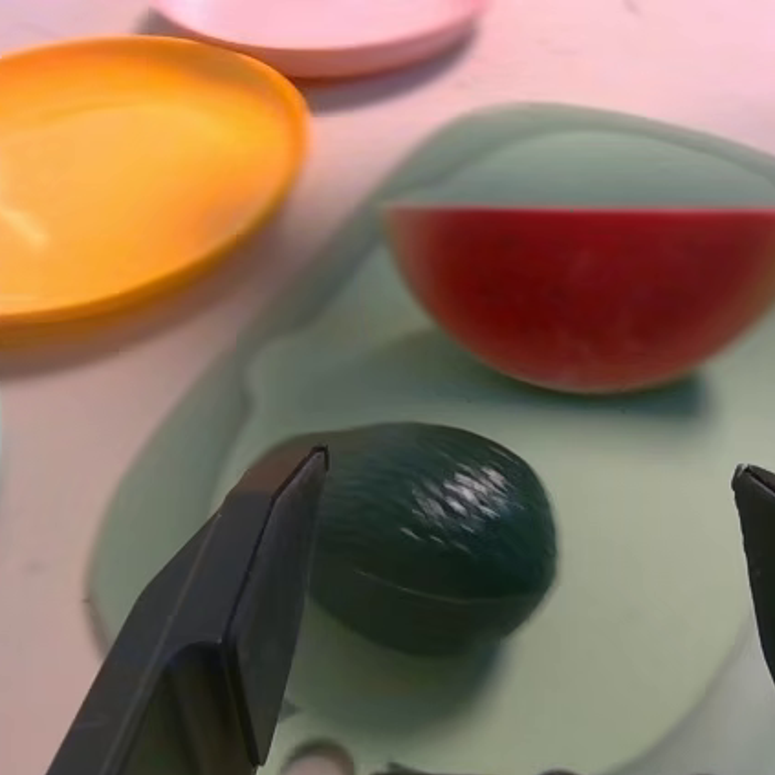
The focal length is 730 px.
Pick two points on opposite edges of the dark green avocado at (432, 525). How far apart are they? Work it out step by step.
True span ≈ 5.7 cm
Edges: (430, 426), (436, 653)
Apparent span = sqrt((436 - 430)^2 + (653 - 426)^2) = 227 px
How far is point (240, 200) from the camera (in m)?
0.323
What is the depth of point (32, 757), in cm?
19.5
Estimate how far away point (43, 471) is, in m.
0.249
